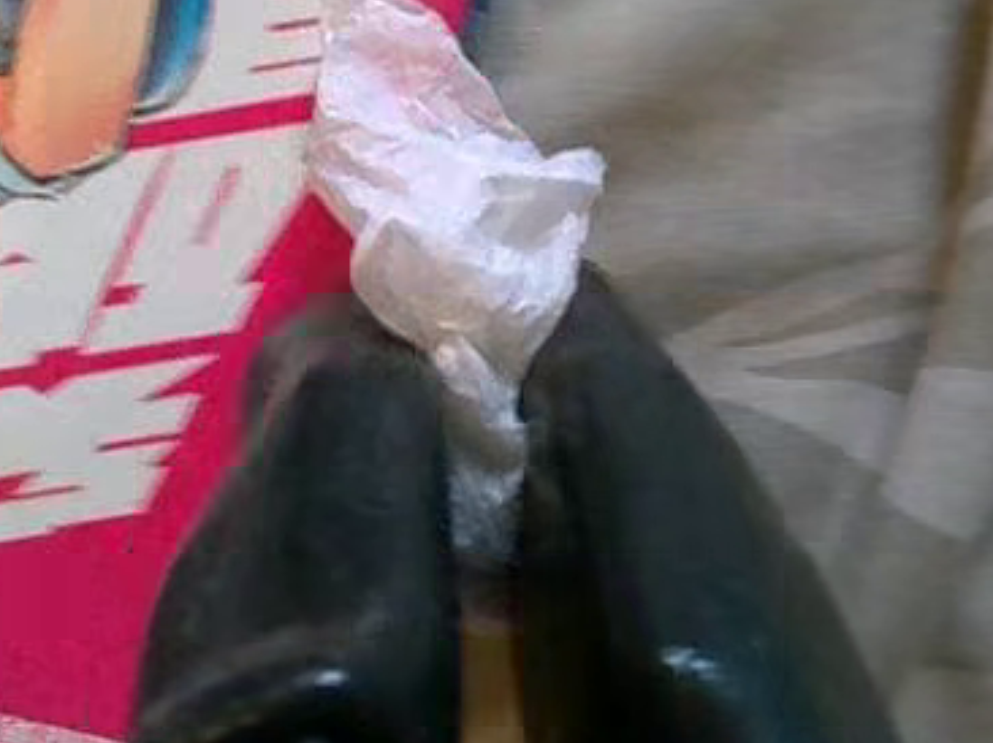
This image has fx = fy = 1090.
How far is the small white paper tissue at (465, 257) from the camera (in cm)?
9.8
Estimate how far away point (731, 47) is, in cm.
10.3
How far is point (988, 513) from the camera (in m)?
0.100
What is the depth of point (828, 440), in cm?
10.0
